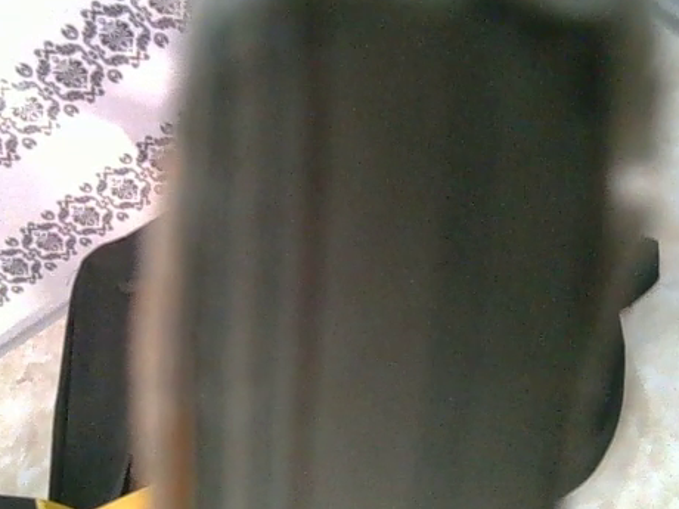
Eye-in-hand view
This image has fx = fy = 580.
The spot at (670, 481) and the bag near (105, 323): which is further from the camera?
bag near (105, 323)
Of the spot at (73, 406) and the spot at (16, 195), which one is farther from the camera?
spot at (16, 195)
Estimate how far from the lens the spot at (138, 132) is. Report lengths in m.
0.601
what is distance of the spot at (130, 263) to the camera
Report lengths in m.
0.493
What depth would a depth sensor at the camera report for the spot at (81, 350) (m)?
0.461
